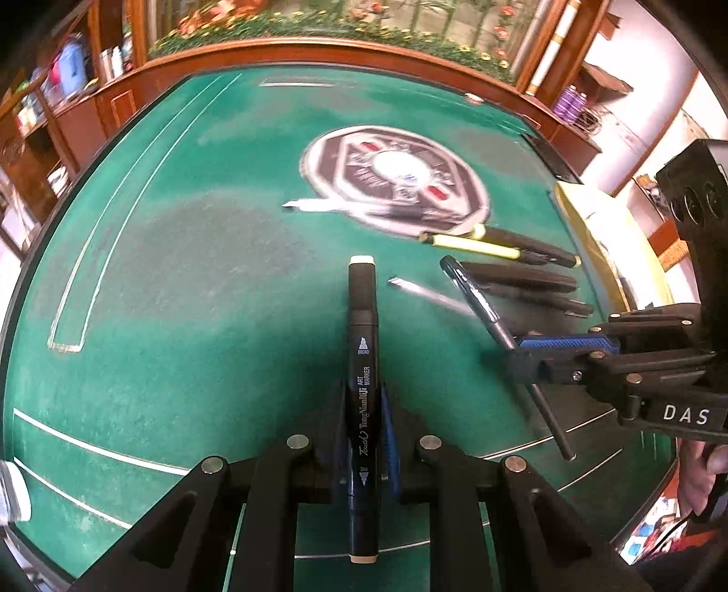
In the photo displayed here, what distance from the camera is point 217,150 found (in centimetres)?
22.8

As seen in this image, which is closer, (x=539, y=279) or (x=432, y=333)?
(x=432, y=333)

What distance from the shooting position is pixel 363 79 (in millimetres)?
398

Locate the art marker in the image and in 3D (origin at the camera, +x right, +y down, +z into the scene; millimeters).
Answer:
(364, 410), at (2, 38, 107)

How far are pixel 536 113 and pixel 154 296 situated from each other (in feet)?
5.256

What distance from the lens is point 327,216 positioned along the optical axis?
0.205 metres

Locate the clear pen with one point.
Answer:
(427,293)

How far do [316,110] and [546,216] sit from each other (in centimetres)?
32.8

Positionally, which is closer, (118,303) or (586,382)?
(586,382)

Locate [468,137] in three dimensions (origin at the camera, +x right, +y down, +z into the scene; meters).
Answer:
(0.165, -0.268, 0.339)

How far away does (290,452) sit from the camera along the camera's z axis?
0.231 feet

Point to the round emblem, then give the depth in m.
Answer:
[394, 178], 0.242 m

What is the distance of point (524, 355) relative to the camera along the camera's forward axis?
11.8cm

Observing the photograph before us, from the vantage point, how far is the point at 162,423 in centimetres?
12.0

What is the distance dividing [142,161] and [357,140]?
0.254m

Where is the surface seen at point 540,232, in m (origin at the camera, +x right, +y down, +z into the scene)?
(0.206, -0.093, 0.260)

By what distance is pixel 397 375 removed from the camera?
159 mm

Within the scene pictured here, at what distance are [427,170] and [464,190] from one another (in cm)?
4.4

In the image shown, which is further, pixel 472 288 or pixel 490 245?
pixel 490 245

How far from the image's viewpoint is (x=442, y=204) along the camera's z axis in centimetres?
23.7
